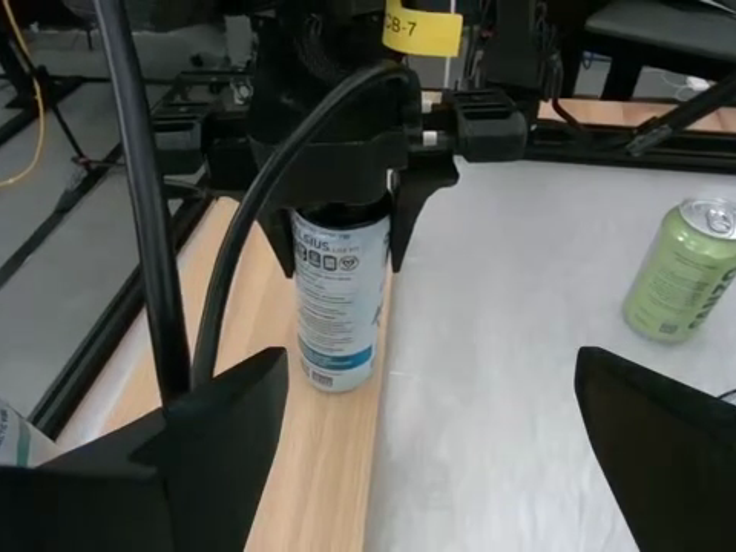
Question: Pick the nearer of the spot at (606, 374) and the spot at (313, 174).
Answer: the spot at (606, 374)

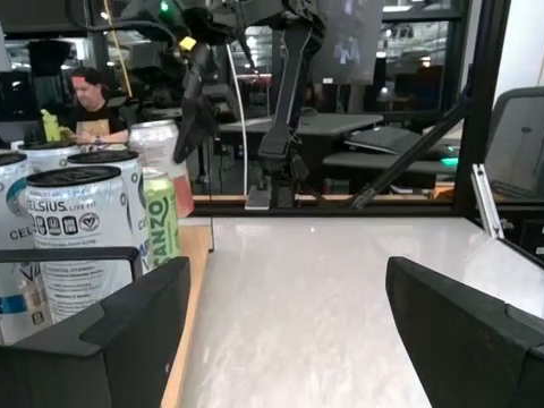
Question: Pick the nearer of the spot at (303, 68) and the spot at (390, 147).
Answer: the spot at (303, 68)

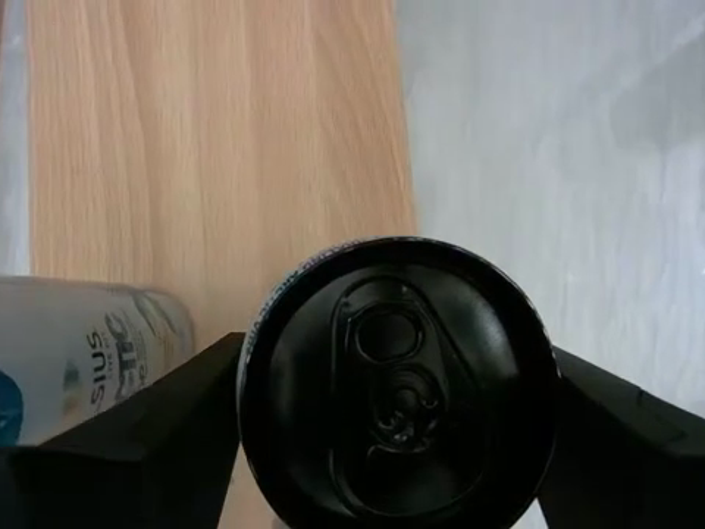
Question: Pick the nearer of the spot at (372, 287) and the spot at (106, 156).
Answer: the spot at (372, 287)

